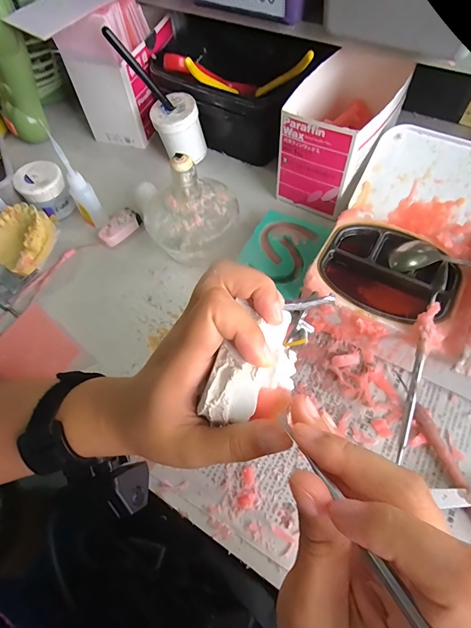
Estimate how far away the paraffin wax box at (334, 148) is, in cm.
40.1
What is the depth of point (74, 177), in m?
0.351
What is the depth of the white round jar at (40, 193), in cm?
39.7
